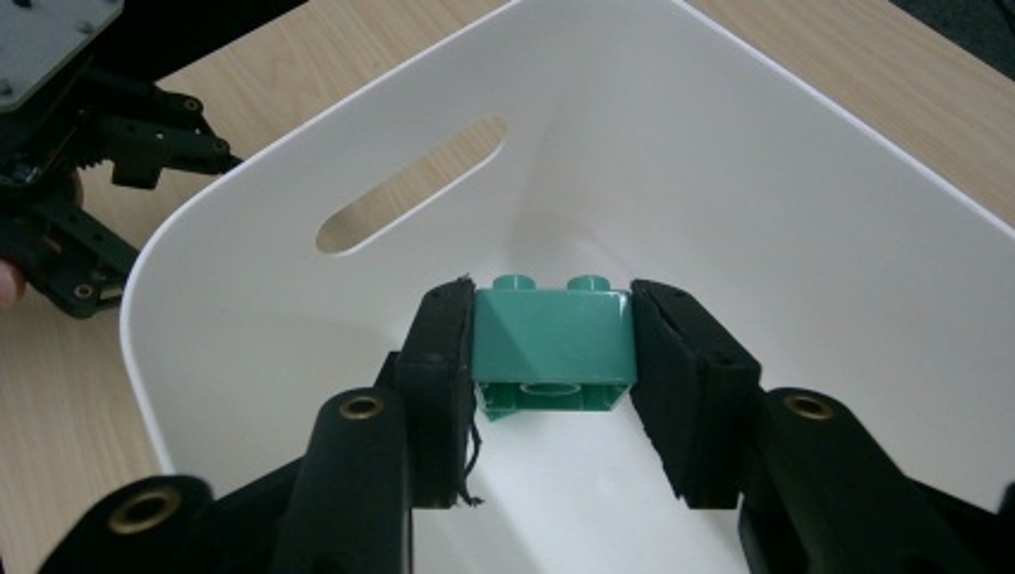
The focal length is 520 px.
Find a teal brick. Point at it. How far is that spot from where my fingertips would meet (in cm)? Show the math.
Where the fingertips would meet: at (547, 317), depth ≈ 11.2 cm
Teal brick: at (551, 333), depth ≈ 9.8 cm
Forward = object depth − fingertip depth = 9.8 − 11.2 = -1.4 cm
Right of the fingertips ≈ 0.0 cm
Down from the fingertips ≈ 0.2 cm
Total distance = √(forward² + right² + down²) = √((-1.4)² + 0.0² + 0.2²) = 1.4 cm
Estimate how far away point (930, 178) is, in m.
0.143
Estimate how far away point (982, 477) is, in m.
0.186
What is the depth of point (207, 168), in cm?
24.5
